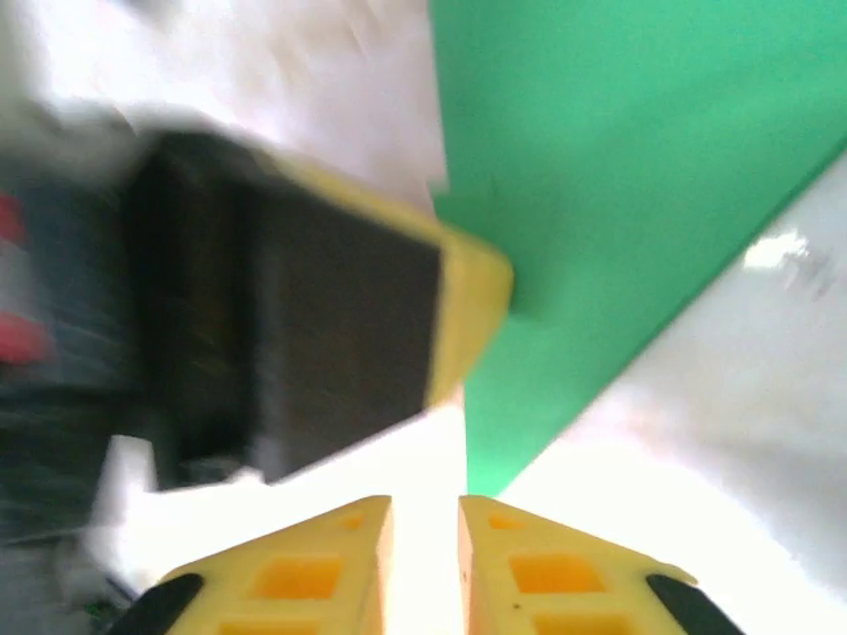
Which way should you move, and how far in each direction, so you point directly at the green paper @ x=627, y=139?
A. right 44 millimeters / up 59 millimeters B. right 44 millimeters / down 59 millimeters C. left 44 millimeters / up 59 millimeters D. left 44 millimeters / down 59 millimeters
A.
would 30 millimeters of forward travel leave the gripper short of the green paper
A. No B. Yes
B.
